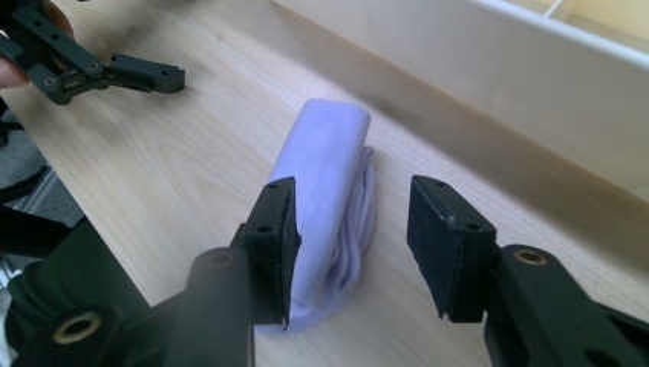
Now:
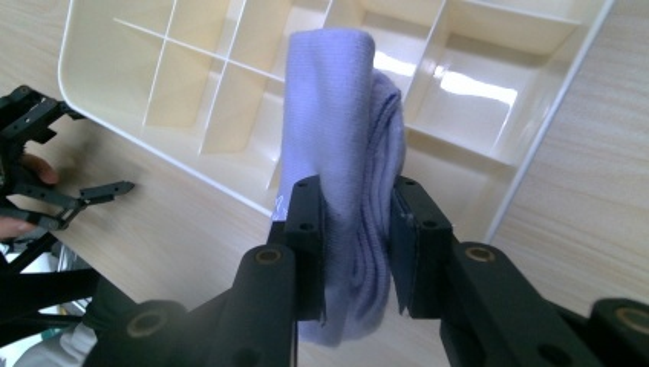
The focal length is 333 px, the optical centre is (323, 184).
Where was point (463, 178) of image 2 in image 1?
out of view
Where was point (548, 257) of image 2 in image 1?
out of view
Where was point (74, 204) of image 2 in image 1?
[95, 68]
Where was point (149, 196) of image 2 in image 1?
[202, 106]
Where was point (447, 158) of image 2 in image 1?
out of view
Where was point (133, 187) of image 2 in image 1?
[182, 89]
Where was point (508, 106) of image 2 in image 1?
out of view
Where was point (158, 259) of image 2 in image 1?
[181, 198]
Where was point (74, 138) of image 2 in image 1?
[119, 18]
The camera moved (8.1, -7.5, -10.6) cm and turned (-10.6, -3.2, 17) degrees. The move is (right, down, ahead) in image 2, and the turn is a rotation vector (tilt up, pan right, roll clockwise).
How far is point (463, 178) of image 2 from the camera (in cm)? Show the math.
In image 1: out of view, so can't triangulate
Depth ≈ 20.1 cm
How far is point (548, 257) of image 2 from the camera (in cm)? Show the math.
In image 1: out of view, so can't triangulate
Depth ≈ 18.7 cm
